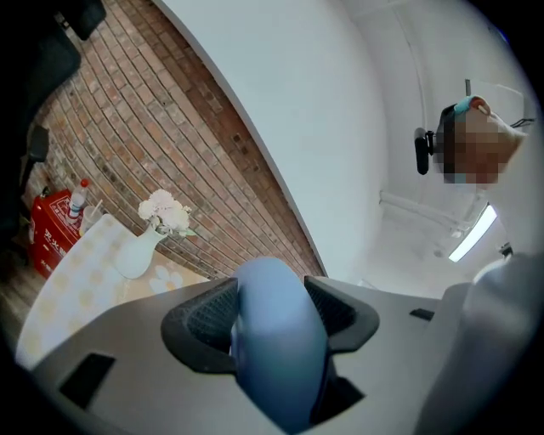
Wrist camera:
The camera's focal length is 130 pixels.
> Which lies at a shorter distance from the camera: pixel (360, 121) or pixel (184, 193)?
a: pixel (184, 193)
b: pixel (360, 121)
a
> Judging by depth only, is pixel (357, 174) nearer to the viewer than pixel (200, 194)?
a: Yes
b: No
b
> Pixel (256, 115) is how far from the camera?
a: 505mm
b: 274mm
a
